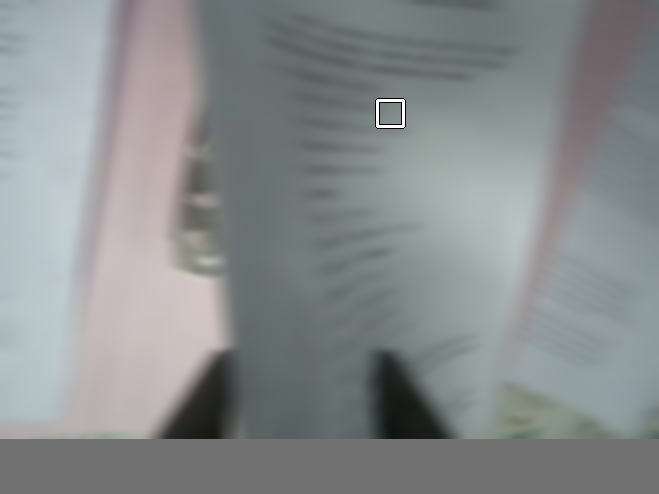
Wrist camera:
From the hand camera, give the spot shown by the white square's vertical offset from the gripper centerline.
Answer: 33 millimeters up
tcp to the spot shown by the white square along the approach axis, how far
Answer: Approximately 110 millimeters
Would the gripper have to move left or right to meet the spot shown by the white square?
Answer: Right
